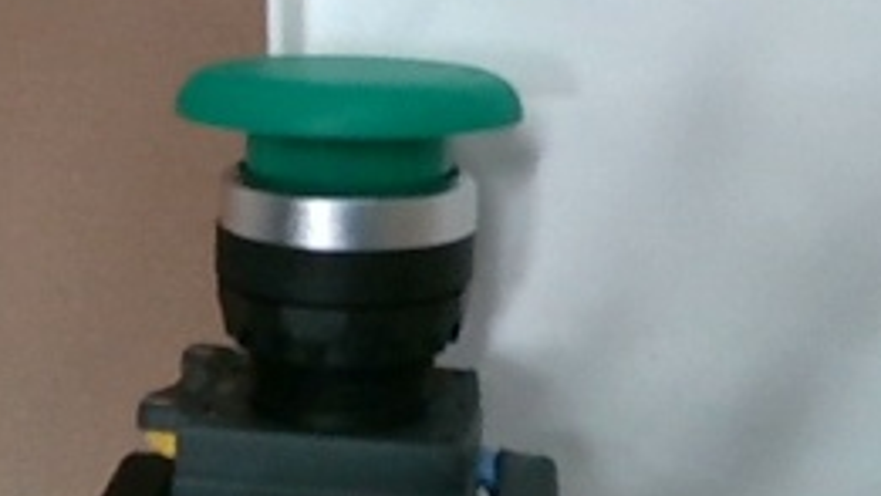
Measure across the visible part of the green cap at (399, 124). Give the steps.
True span ≈ 3.8 cm
Edges: (200, 124), (514, 124)
Span in the image = 514 - 200 = 314 px
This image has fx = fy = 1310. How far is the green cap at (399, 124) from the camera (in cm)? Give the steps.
Distance from the camera = focal length · true span / span in the image = 1310 · 3.8 / 314 = 15.9 cm
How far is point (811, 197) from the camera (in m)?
0.177
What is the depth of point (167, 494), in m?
0.149
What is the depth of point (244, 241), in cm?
15.2
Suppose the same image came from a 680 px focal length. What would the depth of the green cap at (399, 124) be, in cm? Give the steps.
Distance from the camera = focal length · true span / span in the image = 680 · 3.8 / 314 = 8.2 cm
